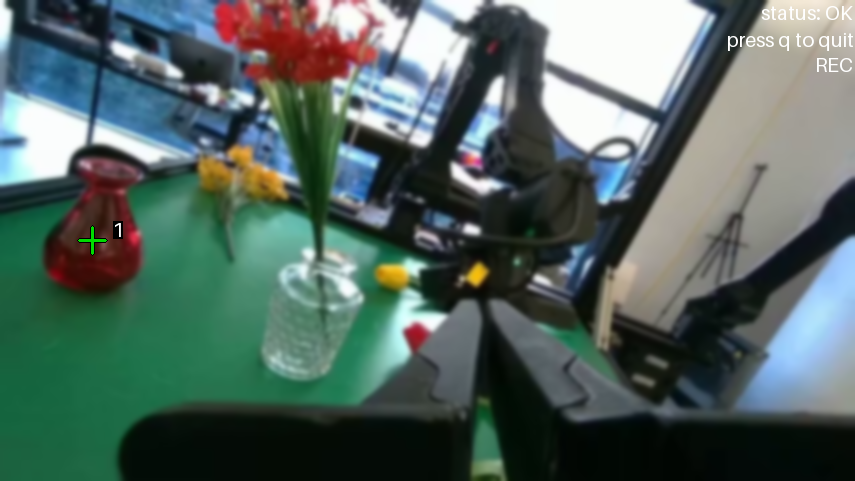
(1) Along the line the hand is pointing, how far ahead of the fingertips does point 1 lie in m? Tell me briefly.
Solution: 0.232 m along the approach axis.
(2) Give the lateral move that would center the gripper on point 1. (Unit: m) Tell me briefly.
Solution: 0.287 m to the left, roughly.
